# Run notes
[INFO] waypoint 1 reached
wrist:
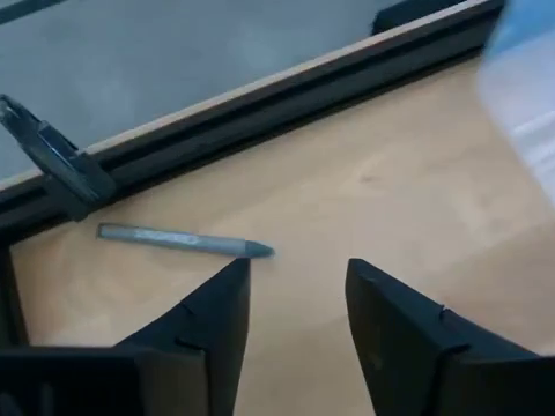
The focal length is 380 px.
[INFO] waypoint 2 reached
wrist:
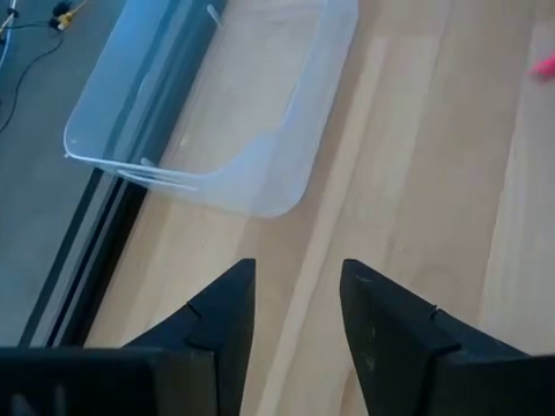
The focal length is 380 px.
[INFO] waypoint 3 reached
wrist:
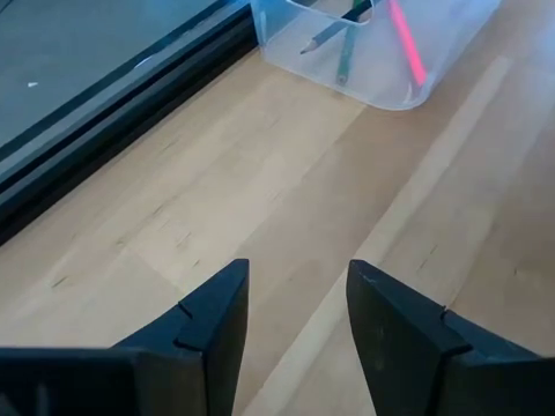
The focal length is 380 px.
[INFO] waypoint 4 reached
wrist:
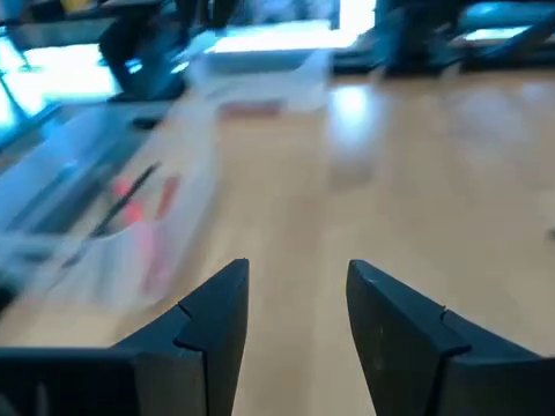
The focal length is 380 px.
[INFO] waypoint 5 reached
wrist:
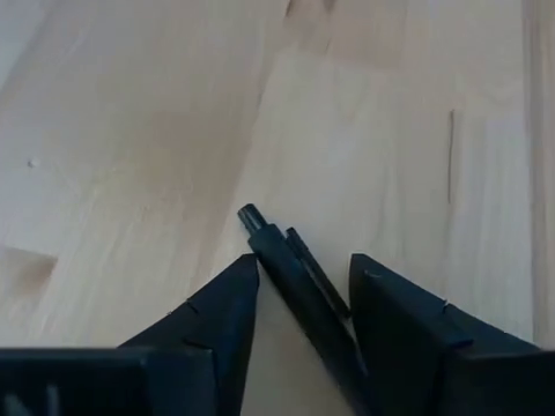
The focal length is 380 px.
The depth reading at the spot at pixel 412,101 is 0.132 m.
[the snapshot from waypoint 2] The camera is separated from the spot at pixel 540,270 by 0.180 m.
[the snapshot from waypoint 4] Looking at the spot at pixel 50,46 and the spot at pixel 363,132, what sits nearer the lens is the spot at pixel 363,132.
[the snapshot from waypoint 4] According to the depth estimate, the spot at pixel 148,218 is 0.364 m from the camera.
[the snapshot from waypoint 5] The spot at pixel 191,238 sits 0.107 m from the camera.
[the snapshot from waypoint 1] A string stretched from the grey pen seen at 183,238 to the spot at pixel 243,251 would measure 0.031 m.
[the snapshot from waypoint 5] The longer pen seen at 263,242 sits 0.104 m from the camera.
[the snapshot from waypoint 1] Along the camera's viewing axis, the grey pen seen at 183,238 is 0.188 m out.
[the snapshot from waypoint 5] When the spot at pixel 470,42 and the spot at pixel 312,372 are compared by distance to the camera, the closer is the spot at pixel 312,372.
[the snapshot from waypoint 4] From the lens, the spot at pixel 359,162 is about 0.415 m away.
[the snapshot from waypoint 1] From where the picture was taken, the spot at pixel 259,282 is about 0.185 m away.
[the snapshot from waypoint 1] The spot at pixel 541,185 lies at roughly 0.198 m from the camera.
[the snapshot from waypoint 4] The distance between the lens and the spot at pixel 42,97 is 3.032 m.
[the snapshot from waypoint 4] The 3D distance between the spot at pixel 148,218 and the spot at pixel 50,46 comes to 3.472 m.
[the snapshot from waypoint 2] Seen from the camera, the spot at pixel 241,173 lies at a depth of 0.182 m.
